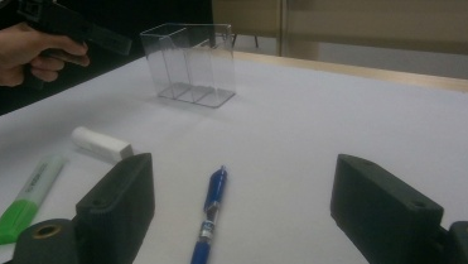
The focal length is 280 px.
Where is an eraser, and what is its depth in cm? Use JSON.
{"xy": [107, 147], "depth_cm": 31.7}
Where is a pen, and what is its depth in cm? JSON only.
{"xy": [218, 177], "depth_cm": 26.5}
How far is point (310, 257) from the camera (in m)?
0.199
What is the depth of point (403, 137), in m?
0.299
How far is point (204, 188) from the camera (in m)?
0.270
